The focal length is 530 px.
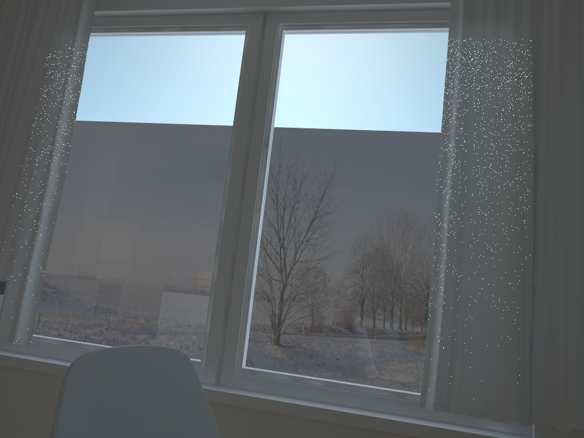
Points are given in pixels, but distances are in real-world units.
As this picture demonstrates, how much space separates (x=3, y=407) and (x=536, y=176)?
2756mm

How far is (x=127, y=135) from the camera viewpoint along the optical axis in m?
2.88

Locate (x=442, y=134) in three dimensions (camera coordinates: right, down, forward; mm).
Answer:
(689, -386, 2385)

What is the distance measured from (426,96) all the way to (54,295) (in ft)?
7.17

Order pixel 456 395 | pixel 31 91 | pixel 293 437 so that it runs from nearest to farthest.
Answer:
pixel 456 395 < pixel 293 437 < pixel 31 91

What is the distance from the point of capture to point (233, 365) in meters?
2.52

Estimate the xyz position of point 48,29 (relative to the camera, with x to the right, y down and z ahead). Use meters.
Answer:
(-1.39, -1.08, 2.92)

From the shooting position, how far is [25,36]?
9.73 ft

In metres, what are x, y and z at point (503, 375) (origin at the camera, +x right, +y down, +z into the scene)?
(0.82, 0.60, 2.08)

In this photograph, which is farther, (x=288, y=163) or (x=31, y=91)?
(x=31, y=91)

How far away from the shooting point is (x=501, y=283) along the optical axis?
2153mm

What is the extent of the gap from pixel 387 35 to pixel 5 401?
8.73ft

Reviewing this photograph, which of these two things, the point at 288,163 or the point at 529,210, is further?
the point at 288,163

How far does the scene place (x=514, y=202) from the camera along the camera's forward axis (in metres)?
2.18

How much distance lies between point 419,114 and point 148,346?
6.50 feet

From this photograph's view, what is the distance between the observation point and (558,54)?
2.26 metres

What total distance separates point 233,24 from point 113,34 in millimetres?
756

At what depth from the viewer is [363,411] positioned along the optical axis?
2319mm

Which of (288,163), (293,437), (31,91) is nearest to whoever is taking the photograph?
(293,437)

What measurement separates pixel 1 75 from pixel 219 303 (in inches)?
72.3

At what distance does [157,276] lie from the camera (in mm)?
2711

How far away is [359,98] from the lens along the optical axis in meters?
2.62
